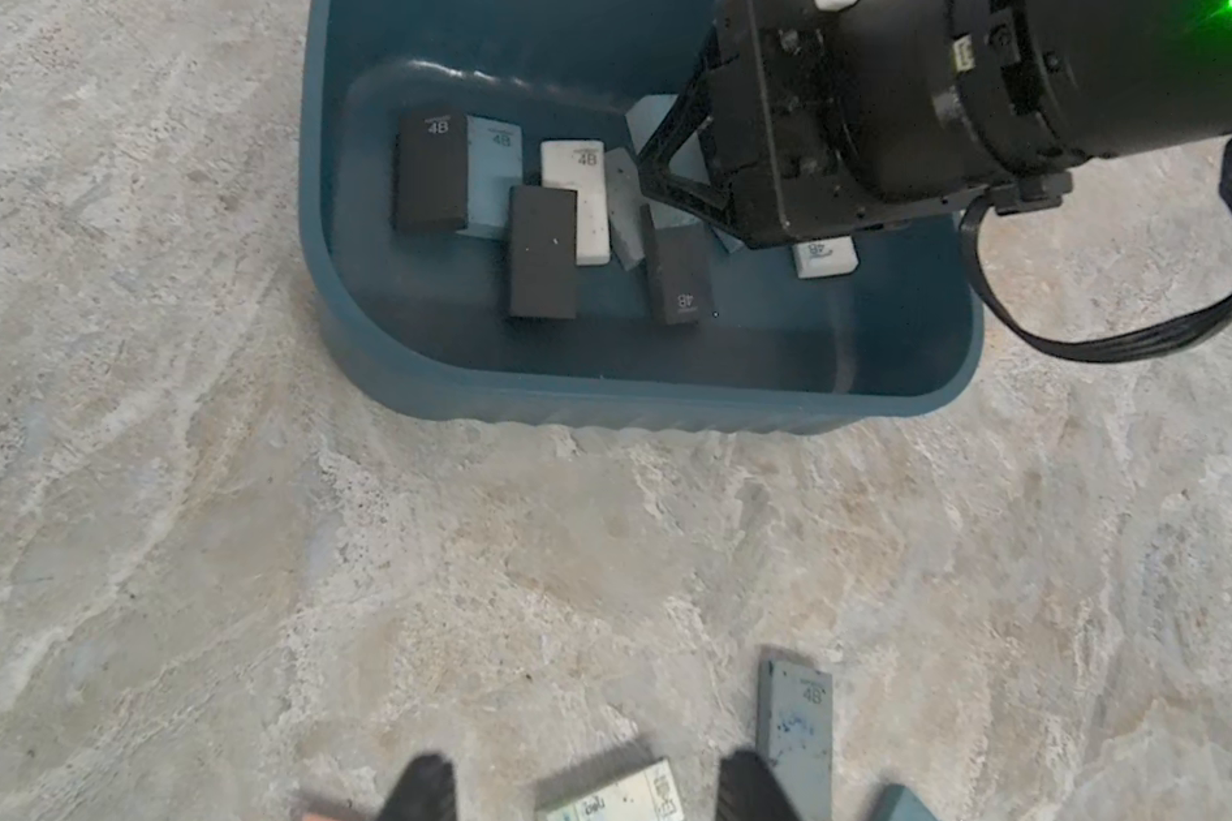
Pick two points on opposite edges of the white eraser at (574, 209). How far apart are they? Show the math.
Physical size ≈ 4.7 cm
Edge pixels: (570, 139), (578, 265)
Size in the image = √((578 - 570)² + (265 - 139)²) = 126 px
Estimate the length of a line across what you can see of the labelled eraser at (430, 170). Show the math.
Physical size ≈ 4.7 cm
Edge pixels: (429, 231), (432, 106)
Size in the image = √((432 - 429)² + (231 - 106)²) = 125 px
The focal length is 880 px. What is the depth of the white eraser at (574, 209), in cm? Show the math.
Distance = focal length · physical size / size in the image = 880 · 4.7 / 126 = 32.8 cm
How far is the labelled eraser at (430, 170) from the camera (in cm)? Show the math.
Distance = focal length · physical size / size in the image = 880 · 4.7 / 125 = 33.1 cm
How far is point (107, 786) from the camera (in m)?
0.226
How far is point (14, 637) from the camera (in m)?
0.231
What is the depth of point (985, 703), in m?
0.337
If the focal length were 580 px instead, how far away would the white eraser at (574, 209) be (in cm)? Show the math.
Distance = focal length · physical size / size in the image = 580 · 4.7 / 126 = 21.6 cm
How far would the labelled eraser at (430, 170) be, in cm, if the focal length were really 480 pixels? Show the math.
Distance = focal length · physical size / size in the image = 480 · 4.7 / 125 = 18.0 cm
